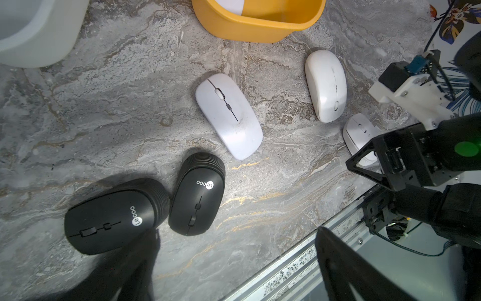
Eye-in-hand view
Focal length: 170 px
Question: The black mouse at (114, 216), left of the hand or right of it? Answer in a sentence.
Answer: I'm going with left.

Question: Estimate how much forward motion is left before the fingertips come level with the black mouse at (114, 216). No need to be exact. Tell me briefly.
Answer: Still 2 in.

